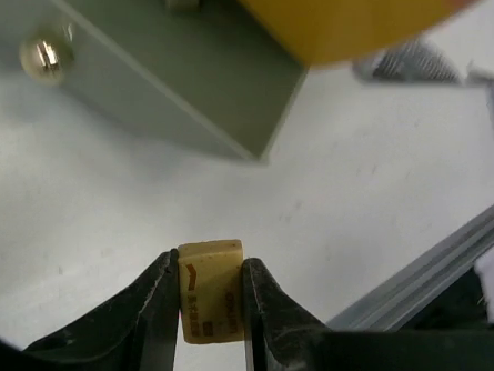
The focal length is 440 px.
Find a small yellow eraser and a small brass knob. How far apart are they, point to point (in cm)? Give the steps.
Small yellow eraser: at (210, 264), depth ≈ 13.2 cm
Small brass knob: at (44, 51), depth ≈ 19.5 cm
Gap across the image ≈ 11.7 cm
Depth gap = 19.5 − 13.2 = 6.3 cm
Total distance = √(gap across the image² + depth gap²) = √(11.7² + 6.3²) = 13.3 cm
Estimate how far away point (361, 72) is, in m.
0.399
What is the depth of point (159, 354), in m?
0.103
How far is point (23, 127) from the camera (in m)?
0.253
